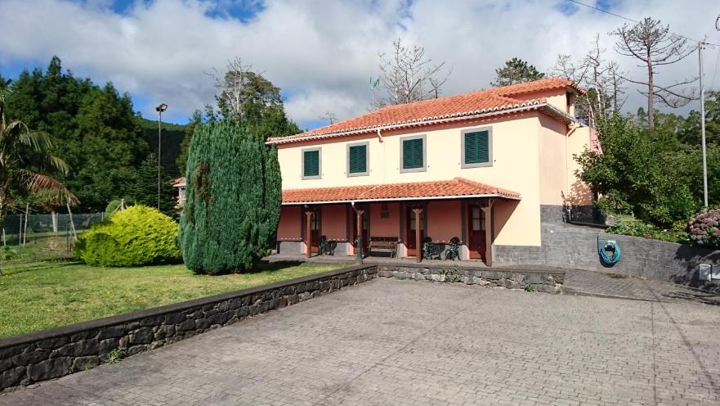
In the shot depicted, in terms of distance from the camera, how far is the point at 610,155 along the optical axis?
1598 cm

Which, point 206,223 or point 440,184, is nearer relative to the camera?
point 206,223

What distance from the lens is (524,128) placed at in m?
15.5

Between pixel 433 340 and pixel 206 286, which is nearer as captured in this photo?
pixel 433 340

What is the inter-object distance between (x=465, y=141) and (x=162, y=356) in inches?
505

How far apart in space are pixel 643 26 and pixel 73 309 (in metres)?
35.3

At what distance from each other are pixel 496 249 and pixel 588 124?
18190 millimetres

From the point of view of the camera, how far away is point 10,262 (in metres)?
16.5

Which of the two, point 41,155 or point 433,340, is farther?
point 41,155

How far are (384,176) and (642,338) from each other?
470 inches

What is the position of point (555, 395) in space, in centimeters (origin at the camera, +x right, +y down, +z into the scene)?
(212, 209, 513)

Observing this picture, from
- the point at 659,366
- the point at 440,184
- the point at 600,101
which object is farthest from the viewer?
the point at 600,101

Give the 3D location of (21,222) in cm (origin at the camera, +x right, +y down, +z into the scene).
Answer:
(-1333, 75, 1842)

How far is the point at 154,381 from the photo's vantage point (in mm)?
5627

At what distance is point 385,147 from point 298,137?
4.25 meters

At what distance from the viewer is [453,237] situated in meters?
17.0

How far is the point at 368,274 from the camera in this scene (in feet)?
45.2

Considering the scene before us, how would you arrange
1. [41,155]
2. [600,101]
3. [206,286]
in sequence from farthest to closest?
[600,101], [41,155], [206,286]

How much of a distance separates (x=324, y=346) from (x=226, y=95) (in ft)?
113

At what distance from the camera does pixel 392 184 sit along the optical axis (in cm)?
1797

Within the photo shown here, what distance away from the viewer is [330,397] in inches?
200

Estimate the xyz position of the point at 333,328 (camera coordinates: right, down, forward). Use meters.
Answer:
(-0.45, 2.18, 8.19)

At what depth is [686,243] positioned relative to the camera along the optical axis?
12234mm
